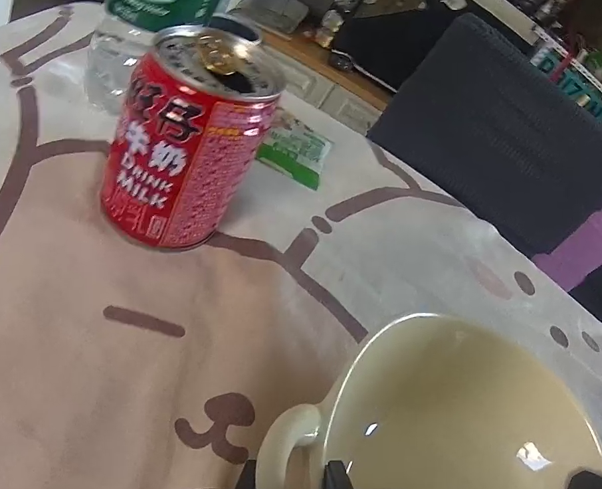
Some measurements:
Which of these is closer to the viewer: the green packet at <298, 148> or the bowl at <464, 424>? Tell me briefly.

The bowl.

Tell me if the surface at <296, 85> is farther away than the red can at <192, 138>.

Yes

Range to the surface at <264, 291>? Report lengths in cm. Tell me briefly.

Estimated at 24.3 cm.

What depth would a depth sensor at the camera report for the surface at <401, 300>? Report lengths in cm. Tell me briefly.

Looks like 28.9 cm.

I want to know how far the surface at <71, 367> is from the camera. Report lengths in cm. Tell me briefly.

That's 17.3 cm.

